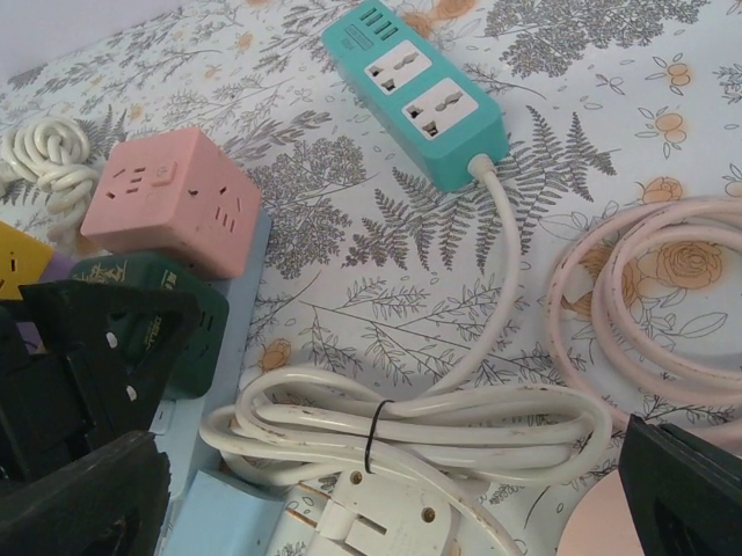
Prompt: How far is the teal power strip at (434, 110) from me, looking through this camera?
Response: 0.278 m

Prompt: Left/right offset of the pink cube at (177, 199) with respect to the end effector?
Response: 0.108 m left

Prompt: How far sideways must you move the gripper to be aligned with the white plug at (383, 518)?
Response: 0.009 m left

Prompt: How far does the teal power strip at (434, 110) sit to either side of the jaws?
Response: 0.014 m right

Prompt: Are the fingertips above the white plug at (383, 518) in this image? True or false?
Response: true

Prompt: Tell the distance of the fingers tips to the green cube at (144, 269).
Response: 0.174 m

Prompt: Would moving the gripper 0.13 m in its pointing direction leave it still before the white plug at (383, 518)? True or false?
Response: false

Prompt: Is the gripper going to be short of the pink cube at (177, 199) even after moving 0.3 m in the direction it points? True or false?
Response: false

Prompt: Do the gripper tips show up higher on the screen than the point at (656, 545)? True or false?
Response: true

